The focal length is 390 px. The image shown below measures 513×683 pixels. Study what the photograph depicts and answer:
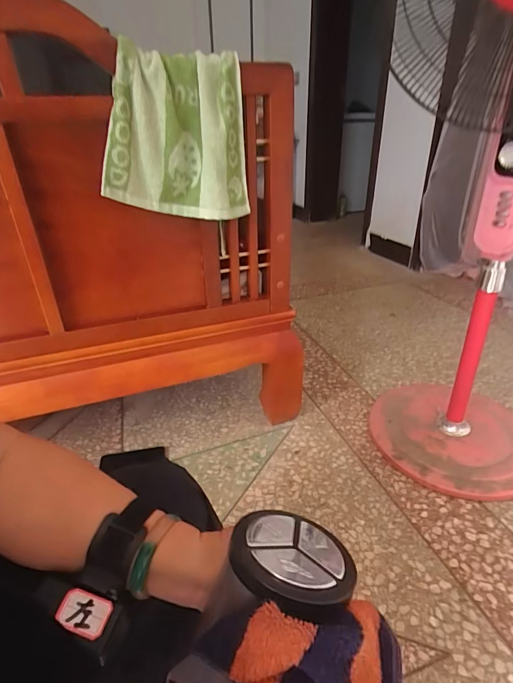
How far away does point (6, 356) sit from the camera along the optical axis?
765 mm

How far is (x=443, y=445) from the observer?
95.9cm

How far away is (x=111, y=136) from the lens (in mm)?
640

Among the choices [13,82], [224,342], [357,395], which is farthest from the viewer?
[357,395]

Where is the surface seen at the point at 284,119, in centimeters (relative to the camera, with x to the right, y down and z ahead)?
(5.4, -42.6, 74.0)

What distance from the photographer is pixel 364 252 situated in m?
2.31

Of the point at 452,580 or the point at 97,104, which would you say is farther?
the point at 452,580

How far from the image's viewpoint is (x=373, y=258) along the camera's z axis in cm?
225.0

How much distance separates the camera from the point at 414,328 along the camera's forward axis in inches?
61.49

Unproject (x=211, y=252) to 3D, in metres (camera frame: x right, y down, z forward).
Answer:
(-0.095, -0.190, 0.820)

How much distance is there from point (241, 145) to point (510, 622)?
95.4cm

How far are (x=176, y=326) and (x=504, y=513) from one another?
0.82 meters

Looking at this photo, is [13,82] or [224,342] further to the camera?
[224,342]

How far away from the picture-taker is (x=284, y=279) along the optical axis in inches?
34.91

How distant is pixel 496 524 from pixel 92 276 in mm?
982

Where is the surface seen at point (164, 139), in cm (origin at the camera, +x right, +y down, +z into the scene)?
(-16.1, -35.5, 67.6)

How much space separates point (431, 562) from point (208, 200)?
2.667ft

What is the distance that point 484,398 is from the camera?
1.16 metres

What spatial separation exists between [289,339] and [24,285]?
22.78 inches

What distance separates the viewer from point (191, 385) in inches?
49.74

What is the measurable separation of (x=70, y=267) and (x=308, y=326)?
100.9 cm

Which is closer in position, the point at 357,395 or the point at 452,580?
the point at 452,580

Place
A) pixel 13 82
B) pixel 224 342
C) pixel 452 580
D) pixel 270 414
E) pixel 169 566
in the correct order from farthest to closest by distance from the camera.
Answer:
pixel 270 414 > pixel 224 342 > pixel 452 580 > pixel 13 82 > pixel 169 566
